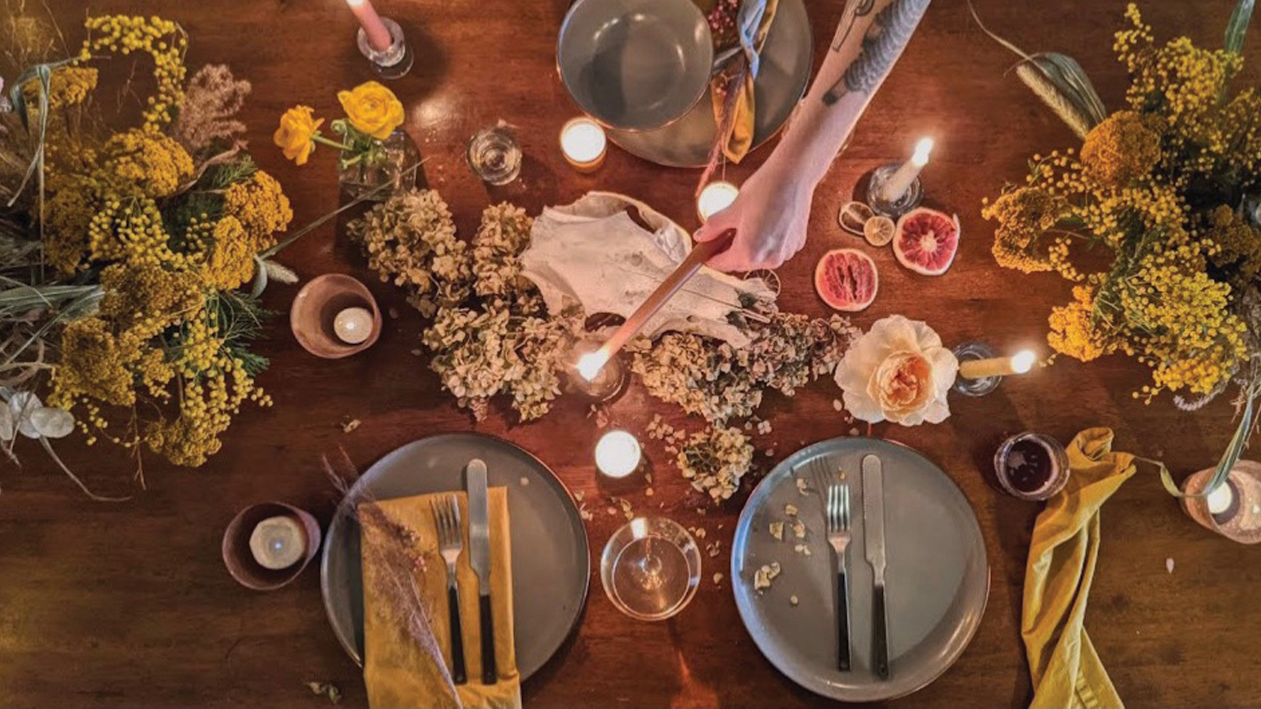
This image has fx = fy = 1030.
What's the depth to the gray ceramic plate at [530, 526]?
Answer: ~103.7 cm
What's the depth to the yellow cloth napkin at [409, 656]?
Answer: ~100.2 cm
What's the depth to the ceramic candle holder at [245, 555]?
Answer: ~99.7 cm
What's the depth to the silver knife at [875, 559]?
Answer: ~103.4 cm
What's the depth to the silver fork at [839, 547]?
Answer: ~103.6 cm
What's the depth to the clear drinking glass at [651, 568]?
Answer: ~103.4 cm
